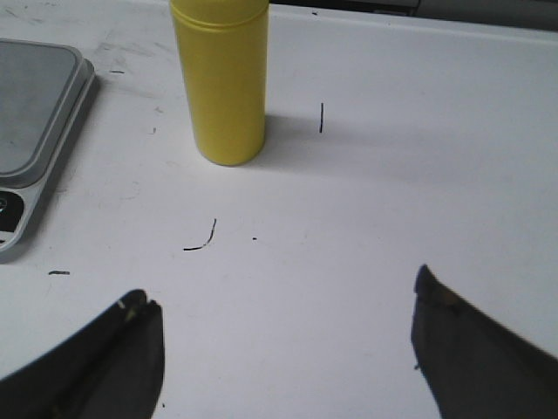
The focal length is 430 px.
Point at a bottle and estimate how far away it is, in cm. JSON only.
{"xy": [221, 34], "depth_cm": 26.4}
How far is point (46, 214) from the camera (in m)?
0.347
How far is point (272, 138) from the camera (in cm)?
40.4
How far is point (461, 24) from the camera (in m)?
0.503
